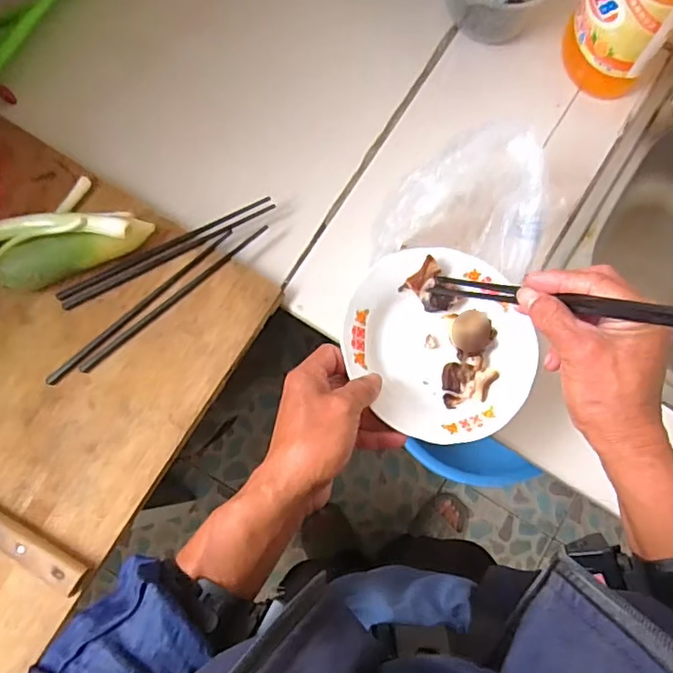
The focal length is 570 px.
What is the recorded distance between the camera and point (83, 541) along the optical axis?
56.3cm

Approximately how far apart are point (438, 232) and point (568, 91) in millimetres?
249

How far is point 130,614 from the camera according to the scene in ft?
1.090

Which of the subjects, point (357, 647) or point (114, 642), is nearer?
point (357, 647)

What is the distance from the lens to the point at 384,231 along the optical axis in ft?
1.797

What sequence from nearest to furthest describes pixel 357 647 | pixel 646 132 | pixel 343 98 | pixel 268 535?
pixel 357 647
pixel 268 535
pixel 646 132
pixel 343 98

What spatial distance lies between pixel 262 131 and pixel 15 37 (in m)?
0.319

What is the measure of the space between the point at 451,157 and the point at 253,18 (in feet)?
1.392

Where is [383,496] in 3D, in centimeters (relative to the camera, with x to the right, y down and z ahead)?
(11.5, 38.7, 132.2)

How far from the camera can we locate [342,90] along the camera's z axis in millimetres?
861

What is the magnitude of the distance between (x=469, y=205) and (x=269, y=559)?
0.412 m

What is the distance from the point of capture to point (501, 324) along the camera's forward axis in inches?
20.22

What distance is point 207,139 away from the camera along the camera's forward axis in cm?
85.9

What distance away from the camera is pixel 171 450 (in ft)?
1.902

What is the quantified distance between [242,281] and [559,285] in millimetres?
346

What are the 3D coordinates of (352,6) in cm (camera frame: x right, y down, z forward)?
(2.6, -43.0, 79.9)

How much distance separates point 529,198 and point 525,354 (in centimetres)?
14.8

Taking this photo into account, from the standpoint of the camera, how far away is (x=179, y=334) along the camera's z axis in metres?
0.605

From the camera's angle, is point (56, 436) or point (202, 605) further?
point (56, 436)

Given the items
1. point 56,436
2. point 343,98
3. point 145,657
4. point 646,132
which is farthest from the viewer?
point 343,98

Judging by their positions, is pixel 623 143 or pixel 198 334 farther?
pixel 623 143

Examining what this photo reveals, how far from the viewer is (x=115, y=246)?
0.608 meters

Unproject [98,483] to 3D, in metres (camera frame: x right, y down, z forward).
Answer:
(-0.235, 0.149, 0.573)
